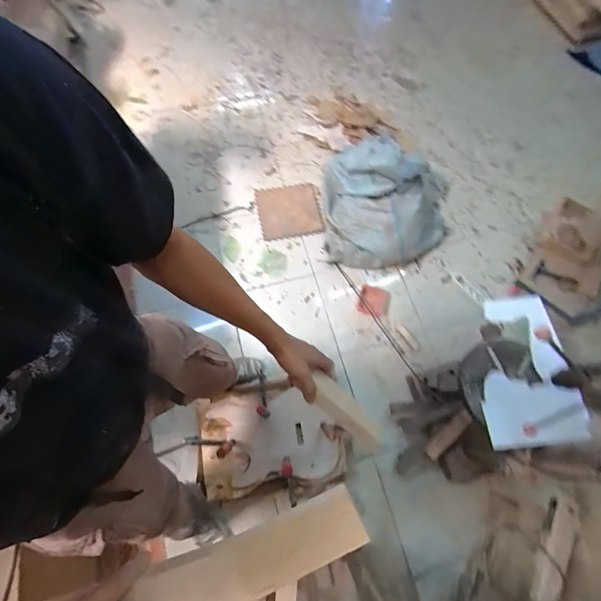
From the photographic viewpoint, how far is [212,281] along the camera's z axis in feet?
1.540

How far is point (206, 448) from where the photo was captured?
3.562 ft

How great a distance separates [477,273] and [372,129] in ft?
3.073

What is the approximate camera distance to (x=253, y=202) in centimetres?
157.7

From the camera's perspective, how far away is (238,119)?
1739 millimetres

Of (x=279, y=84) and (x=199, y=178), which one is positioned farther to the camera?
(x=279, y=84)

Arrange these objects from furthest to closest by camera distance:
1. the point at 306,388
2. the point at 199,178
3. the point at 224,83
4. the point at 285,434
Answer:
the point at 224,83, the point at 199,178, the point at 285,434, the point at 306,388

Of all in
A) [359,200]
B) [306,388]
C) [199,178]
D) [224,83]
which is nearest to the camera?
[306,388]

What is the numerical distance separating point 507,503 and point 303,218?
4.492 ft

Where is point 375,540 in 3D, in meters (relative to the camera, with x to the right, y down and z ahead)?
(0.251, 0.802, 1.060)

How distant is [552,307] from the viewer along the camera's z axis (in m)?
1.419

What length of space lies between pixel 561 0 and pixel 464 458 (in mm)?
2596

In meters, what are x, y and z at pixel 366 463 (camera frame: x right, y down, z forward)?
(0.242, 0.594, 1.154)

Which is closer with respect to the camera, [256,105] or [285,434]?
[285,434]

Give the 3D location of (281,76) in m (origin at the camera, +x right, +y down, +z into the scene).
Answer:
(-0.107, -1.284, 1.814)

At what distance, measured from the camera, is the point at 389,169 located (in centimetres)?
133.8

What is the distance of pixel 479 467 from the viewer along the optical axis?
1.103 metres

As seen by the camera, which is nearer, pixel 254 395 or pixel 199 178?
pixel 254 395

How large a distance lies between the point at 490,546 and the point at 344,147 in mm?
1736

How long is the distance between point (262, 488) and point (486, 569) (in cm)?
74.7

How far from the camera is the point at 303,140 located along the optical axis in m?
1.713

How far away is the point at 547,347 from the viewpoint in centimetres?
87.0

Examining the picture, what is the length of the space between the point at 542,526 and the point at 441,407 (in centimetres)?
41.6
